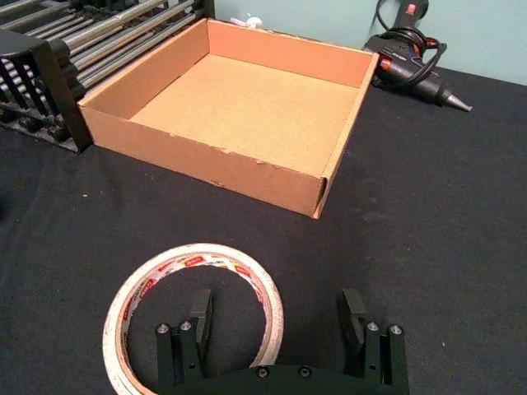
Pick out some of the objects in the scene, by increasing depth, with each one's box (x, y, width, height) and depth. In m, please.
1. white tape roll: [103, 244, 180, 151]; 0.149 m
2. metal roller conveyor: [63, 0, 103, 51]; 0.233 m
3. metal roller conveyor: [71, 0, 124, 71]; 0.245 m
4. metal roller conveyor: [80, 11, 123, 78]; 0.264 m
5. brown cardboard box: [80, 20, 297, 198]; 0.306 m
6. black heat gun: [363, 0, 109, 112]; 0.325 m

